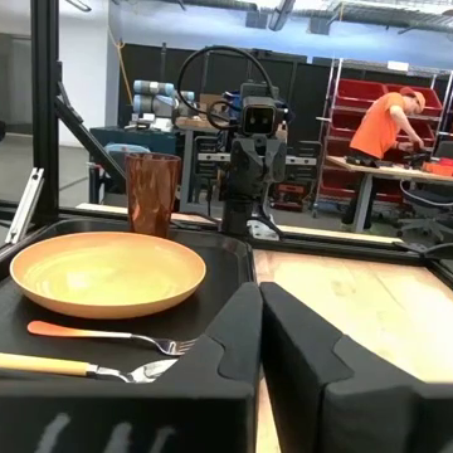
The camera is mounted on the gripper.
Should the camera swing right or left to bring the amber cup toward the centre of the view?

left

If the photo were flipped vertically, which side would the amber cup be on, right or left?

left

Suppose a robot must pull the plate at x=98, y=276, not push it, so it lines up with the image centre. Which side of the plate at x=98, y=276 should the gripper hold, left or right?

right

